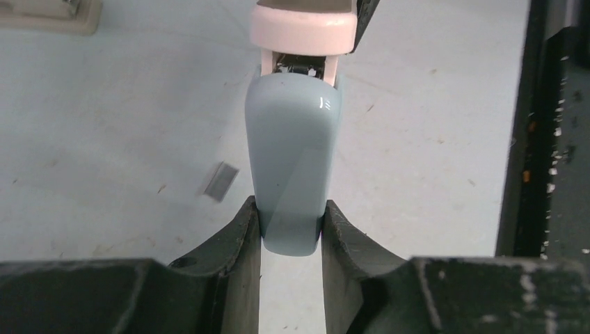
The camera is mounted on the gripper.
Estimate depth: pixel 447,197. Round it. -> Around 9 inches.
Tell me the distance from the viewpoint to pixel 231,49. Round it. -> Pixel 231,49 sits about 9 inches away.
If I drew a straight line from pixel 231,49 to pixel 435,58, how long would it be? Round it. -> I get 6 inches.
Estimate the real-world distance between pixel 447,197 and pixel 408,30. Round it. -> Straight line: 5 inches.
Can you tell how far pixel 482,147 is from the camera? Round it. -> Around 9 inches.
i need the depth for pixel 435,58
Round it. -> Somewhere near 10 inches.
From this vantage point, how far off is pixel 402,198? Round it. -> Looks like 9 inches.
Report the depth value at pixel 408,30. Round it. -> Its depth is about 10 inches.
